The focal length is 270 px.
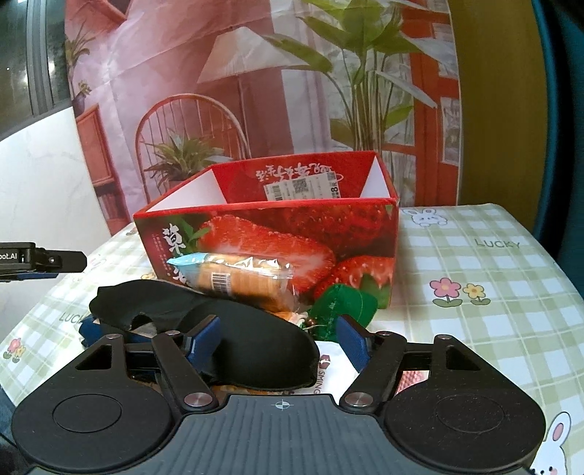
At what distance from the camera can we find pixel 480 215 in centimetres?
43.2

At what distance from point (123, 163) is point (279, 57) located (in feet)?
2.053

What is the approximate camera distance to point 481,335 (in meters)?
0.219

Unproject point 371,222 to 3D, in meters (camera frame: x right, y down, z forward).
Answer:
(0.081, -0.030, 0.235)

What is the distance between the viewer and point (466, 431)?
38 millimetres

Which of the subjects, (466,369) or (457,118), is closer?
(466,369)

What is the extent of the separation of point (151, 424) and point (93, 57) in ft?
3.569

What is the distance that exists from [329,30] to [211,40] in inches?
11.30

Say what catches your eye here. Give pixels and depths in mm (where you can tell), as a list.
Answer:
- red box [270, 238]: 271 mm
- tablecloth [475, 278]: 292 mm
- black eye mask [255, 341]

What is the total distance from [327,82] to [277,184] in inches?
10.50

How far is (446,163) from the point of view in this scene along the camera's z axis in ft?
1.622

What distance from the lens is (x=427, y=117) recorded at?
18.10 inches

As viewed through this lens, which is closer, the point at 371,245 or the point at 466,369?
the point at 466,369

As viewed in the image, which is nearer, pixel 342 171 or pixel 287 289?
pixel 287 289

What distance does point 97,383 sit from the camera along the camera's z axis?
53mm

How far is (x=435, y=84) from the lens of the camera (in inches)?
16.27

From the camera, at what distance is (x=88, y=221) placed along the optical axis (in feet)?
3.277

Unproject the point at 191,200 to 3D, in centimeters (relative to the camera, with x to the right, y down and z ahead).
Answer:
(-14.5, -8.9, 41.9)
